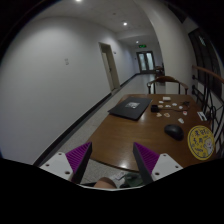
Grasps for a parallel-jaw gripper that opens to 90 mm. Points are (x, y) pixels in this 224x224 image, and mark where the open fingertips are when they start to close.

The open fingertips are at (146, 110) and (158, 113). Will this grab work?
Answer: No

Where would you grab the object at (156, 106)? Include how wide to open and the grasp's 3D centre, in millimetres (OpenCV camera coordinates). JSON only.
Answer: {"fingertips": [[149, 109], [160, 109]], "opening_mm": 73, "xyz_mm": [279, -12, 526]}

